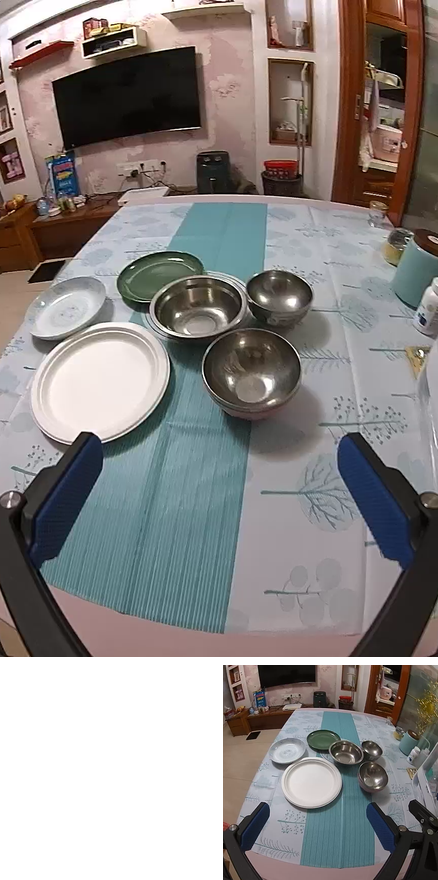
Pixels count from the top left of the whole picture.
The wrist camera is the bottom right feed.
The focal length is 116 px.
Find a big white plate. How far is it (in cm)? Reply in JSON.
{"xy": [311, 782], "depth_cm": 43.1}
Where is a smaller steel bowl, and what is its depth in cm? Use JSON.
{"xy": [371, 750], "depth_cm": 50.0}
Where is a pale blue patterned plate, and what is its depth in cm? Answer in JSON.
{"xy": [287, 750], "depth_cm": 54.1}
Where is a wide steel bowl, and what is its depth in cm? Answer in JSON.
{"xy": [346, 753], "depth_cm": 52.1}
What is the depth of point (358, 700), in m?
1.719
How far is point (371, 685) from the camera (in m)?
1.121
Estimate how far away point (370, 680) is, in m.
1.076
